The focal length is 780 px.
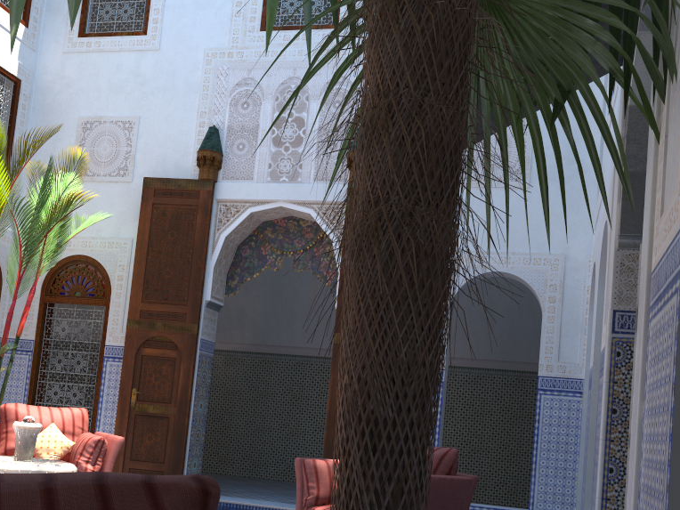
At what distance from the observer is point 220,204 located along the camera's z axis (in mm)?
6230

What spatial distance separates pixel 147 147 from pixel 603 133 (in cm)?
492

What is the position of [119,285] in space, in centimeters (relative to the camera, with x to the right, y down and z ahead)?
(-176, 25, 629)

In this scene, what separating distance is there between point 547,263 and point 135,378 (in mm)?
3192

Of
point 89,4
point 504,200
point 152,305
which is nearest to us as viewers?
point 504,200

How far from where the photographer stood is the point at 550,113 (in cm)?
220

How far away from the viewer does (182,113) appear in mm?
6488

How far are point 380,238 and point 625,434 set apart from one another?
234 cm

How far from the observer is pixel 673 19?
1949mm

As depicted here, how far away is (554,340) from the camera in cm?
532

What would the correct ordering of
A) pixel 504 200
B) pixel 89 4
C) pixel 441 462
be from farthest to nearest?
1. pixel 89 4
2. pixel 504 200
3. pixel 441 462

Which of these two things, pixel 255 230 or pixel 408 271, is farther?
pixel 255 230

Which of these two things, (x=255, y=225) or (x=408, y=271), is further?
(x=255, y=225)

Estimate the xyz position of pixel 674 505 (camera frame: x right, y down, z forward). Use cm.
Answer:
(61, 45, 137)

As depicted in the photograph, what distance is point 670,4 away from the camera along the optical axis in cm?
200

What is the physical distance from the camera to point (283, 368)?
8.18 metres

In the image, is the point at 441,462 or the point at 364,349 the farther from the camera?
the point at 441,462

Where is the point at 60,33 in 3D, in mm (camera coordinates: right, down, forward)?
(-2359, -1852, 6964)

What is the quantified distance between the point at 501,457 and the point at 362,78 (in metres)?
6.83

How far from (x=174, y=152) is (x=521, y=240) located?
2.84 m

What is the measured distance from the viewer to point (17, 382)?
6.33 metres

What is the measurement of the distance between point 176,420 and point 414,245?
5171 millimetres

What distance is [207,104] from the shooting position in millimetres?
6442
